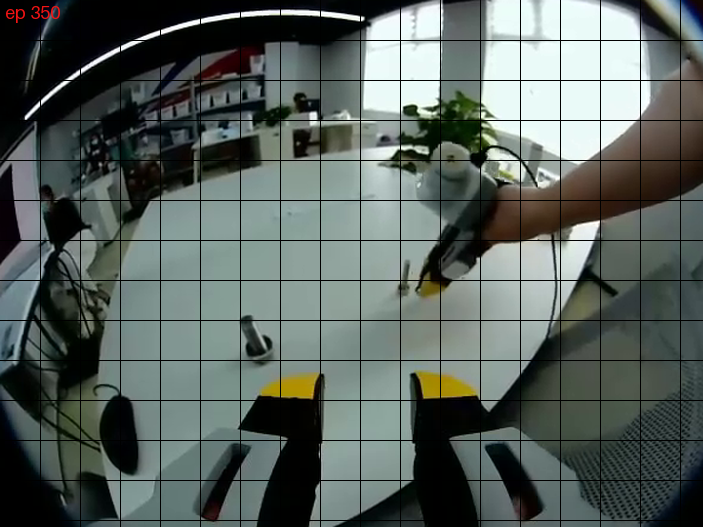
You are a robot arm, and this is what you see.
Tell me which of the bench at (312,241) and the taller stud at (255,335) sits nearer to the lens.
the taller stud
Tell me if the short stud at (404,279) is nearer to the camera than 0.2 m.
no
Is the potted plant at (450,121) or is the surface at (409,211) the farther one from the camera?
the potted plant at (450,121)
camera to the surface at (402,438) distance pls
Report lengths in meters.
about 0.211 m
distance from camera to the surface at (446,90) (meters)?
about 2.160 m
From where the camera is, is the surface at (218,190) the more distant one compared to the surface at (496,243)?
yes
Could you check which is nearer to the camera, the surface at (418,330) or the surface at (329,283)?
the surface at (418,330)
